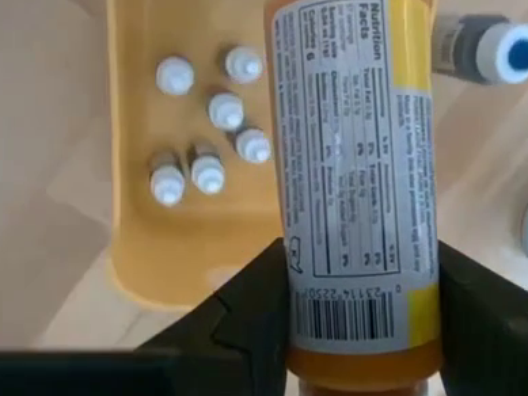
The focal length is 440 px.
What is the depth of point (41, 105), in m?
0.235
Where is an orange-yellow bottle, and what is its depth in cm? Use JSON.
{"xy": [348, 16], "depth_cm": 8.1}
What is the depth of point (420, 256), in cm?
8.3
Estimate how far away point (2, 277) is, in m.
0.261
